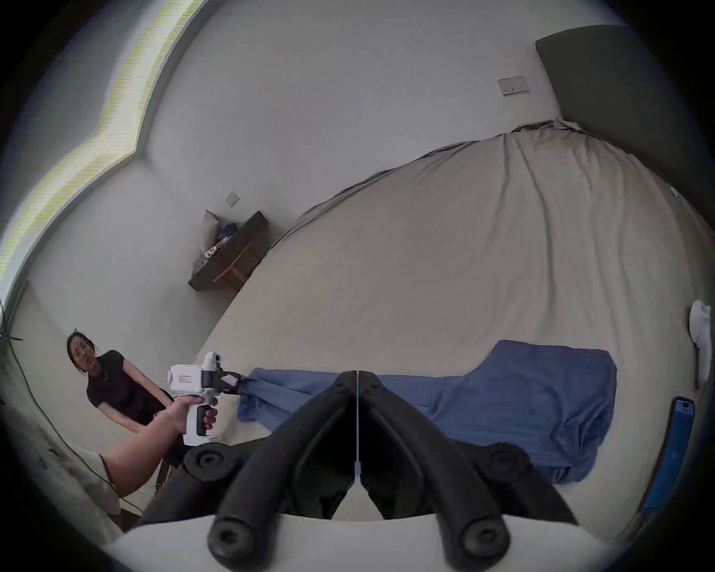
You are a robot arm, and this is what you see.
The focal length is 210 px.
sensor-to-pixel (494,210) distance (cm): 42
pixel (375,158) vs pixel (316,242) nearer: pixel (316,242)
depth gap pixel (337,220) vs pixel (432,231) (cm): 45
